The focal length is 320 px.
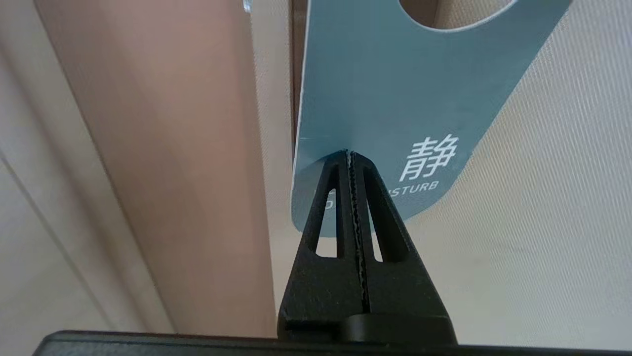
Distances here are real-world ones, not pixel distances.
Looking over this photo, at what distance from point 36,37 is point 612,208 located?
1.713 feet

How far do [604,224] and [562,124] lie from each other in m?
0.056

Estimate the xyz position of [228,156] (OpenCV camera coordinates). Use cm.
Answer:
(-9.5, -2.4, 33.4)

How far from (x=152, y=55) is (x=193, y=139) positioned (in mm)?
91

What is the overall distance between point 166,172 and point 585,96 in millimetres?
409

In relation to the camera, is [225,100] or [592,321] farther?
[225,100]

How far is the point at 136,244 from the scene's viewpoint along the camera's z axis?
55.5 centimetres

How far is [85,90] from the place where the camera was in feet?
1.248

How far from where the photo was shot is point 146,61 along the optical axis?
0.311 metres

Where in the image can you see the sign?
[395,99]

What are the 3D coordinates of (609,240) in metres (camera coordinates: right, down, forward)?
(0.142, 0.030, 0.151)

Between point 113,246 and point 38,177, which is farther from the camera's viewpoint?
point 113,246

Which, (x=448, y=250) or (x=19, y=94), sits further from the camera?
(x=19, y=94)

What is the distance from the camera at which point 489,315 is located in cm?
21.3

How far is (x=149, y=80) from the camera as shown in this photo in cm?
32.4

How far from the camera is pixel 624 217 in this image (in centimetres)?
14.4

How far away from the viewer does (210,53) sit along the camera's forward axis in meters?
0.272

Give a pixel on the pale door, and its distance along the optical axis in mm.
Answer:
(542, 198), 154 mm

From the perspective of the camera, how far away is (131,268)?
53.9cm
